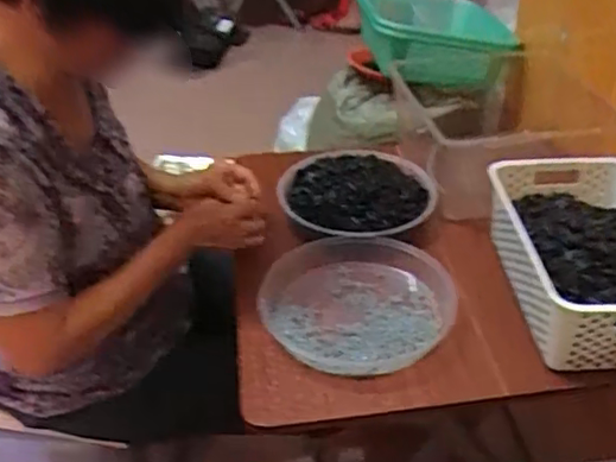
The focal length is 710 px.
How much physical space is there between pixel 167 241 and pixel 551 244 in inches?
18.95

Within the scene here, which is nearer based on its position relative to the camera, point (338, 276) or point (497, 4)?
point (338, 276)

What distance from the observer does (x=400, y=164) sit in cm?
111.8

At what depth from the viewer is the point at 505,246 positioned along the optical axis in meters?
0.905

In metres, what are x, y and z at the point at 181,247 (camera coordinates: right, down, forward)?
(-0.162, 0.021, 0.930)

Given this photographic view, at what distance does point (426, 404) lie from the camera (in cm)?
77.4

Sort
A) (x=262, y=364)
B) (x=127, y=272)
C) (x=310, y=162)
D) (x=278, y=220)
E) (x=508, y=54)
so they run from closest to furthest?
(x=262, y=364), (x=127, y=272), (x=278, y=220), (x=310, y=162), (x=508, y=54)

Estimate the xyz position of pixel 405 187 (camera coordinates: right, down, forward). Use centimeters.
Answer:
(14.0, -6.3, 101.8)

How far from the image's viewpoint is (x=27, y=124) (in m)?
0.817

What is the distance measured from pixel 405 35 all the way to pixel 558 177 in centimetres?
59.2

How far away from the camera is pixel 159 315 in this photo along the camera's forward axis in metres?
1.065

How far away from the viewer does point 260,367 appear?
2.672ft

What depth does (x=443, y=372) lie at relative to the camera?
78.6 cm

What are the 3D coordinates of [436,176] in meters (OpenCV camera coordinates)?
(0.196, -0.083, 1.074)

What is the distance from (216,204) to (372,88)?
0.694 m

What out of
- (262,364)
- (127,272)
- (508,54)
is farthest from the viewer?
(508,54)

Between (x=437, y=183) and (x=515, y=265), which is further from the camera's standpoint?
(x=437, y=183)

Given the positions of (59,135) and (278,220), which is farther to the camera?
(278,220)

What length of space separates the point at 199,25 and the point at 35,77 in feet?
0.806

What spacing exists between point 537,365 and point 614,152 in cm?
38.2

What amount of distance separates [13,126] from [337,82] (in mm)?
821

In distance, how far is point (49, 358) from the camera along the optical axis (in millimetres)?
857

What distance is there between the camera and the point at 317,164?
43.59 inches
